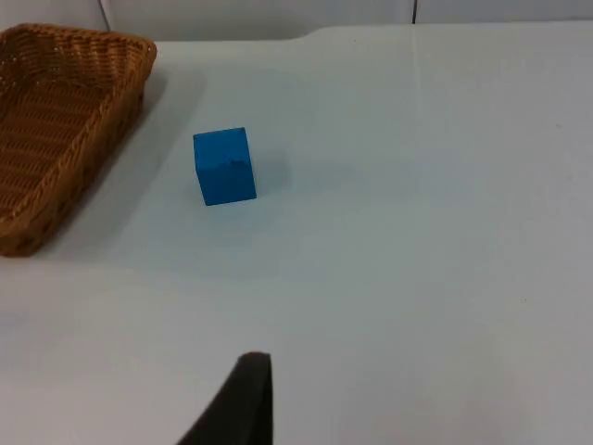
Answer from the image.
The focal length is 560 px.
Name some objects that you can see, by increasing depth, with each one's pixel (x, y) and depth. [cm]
1. blue cube: [223, 166], 50.1 cm
2. brown wicker basket: [69, 96], 64.1 cm

